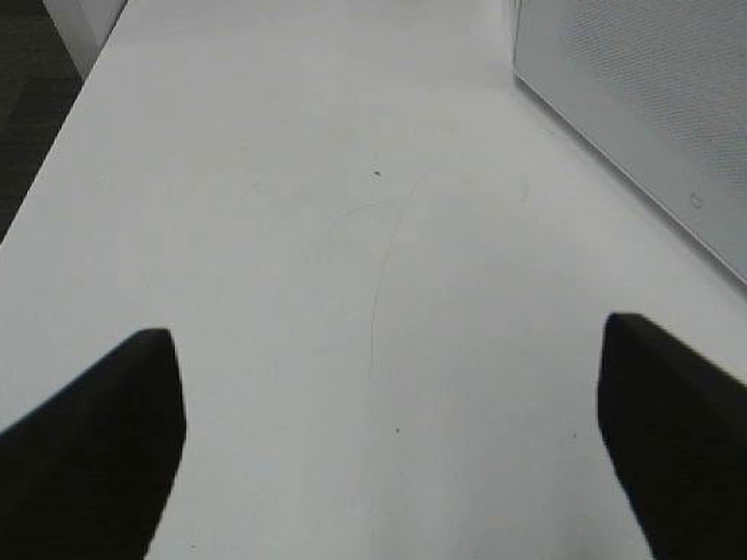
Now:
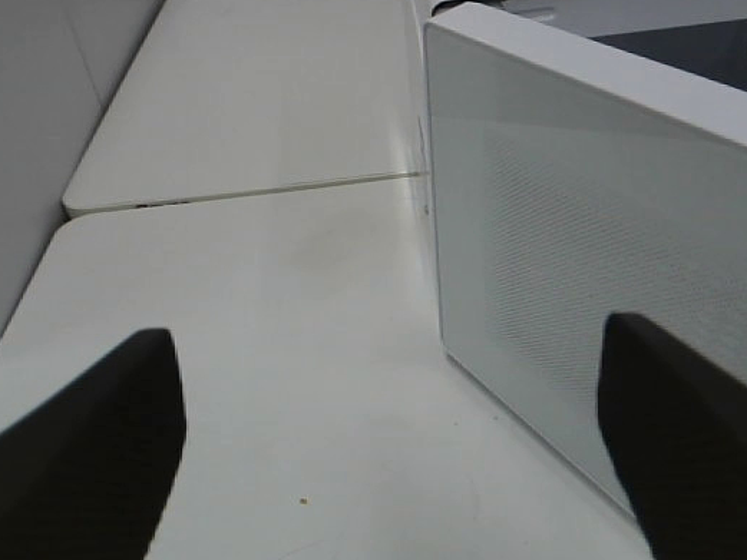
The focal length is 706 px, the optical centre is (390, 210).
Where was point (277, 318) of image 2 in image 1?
[361, 37]
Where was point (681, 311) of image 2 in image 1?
out of view
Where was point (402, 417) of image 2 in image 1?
[467, 124]
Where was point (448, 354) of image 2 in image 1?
[516, 77]
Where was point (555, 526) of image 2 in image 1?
[591, 214]
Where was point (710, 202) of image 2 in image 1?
out of view
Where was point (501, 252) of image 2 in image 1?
out of view
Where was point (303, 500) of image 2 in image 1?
[376, 172]
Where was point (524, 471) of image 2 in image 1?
[570, 174]
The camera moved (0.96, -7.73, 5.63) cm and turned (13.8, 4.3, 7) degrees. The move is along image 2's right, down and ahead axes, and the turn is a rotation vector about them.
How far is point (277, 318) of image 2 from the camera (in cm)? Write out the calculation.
Match in image 1: (361, 37)
Lens distortion: small
With the camera's turn undone = (361, 37) rotated by (-13.8, -4.3, -7) degrees = (299, 217)
Parallax in y = 217 - 318 = -101 px
Pixels from centre = 217 - 210 = 7 px
Depth = (focal length · move down - pixels from centre · move ahead) / parallax = (706 · (-7.73) - 7 · 5.63) / (-101) = (-5457.38 - 39.41) / (-101) = -5496.79 / (-101) = 54.4 cm
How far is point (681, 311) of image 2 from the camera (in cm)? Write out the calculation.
Match in image 1: out of view, so can't triangulate
Depth ≈ 30.0 cm
